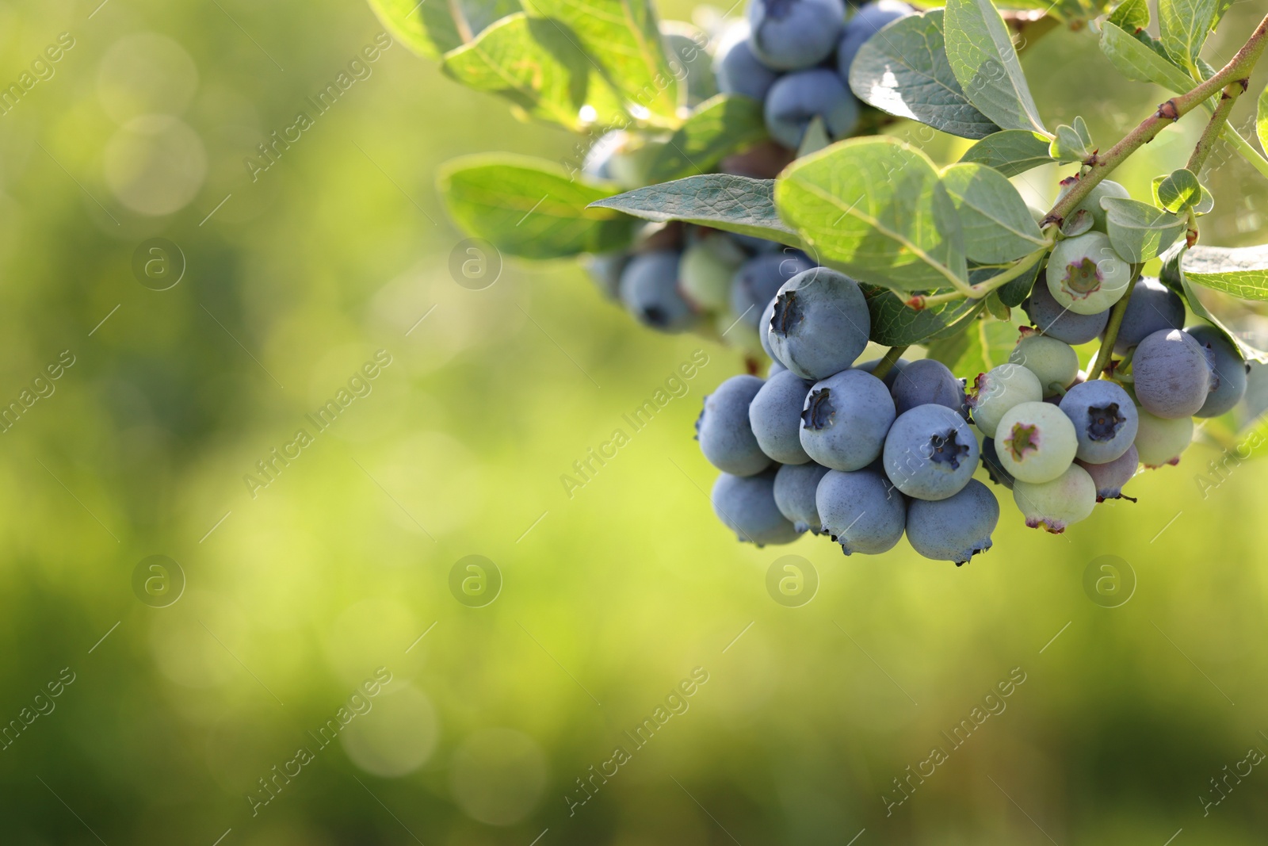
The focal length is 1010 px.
The ripe blue blueberry seen at (x=819, y=323): how wide? Use inches.
Answer: 0.6 inches
Does a 1 inch opening suffice to grasp the unripe green blueberry seen at (x=1087, y=274) across its width?
a. Yes
b. No
Answer: a
Longest visible extent of the single blueberry seen at (x=731, y=427)? Use inches.
Answer: 0.6 inches
Give me the range from the camera to the fruit stalk seen at (x=1113, y=327).
a. 3.5 inches
b. 5.5 inches
c. 8.9 inches
d. 2.2 inches
Answer: b
